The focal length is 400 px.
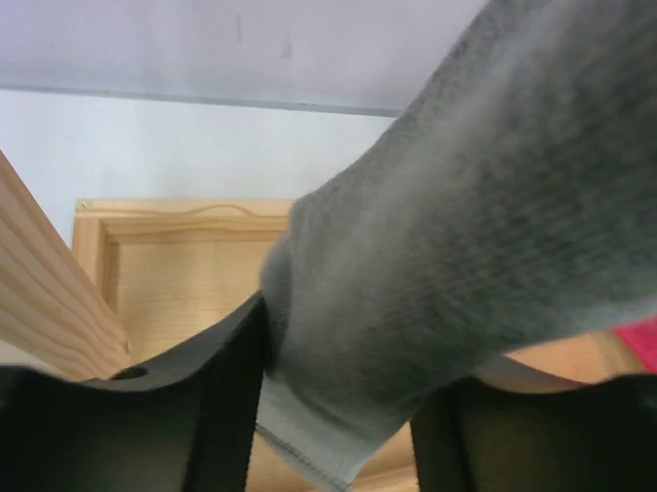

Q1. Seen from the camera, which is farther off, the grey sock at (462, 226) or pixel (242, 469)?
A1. pixel (242, 469)

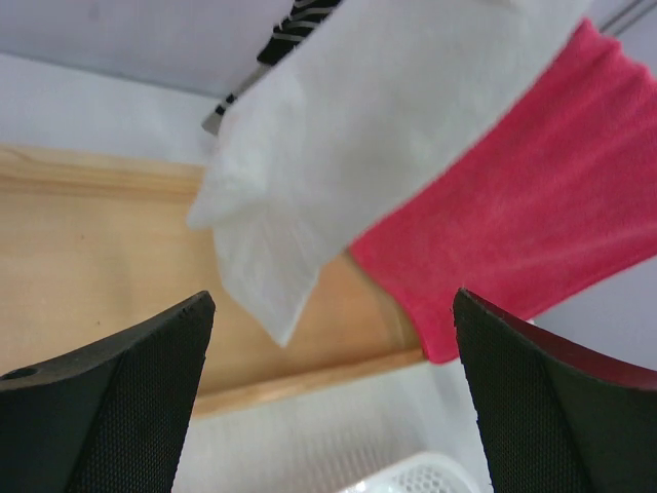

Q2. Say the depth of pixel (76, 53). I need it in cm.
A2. 43.6 cm

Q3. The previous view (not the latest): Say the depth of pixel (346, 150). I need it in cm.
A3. 45.2 cm

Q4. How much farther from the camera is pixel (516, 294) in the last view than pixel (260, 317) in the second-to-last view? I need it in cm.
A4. 26.7 cm

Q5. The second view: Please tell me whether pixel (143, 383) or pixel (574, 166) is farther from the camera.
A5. pixel (574, 166)

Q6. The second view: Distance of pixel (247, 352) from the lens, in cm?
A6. 39.9 cm

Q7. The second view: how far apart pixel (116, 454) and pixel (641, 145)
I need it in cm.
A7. 35.8 cm

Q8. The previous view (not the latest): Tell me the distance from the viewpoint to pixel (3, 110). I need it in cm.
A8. 34.7 cm

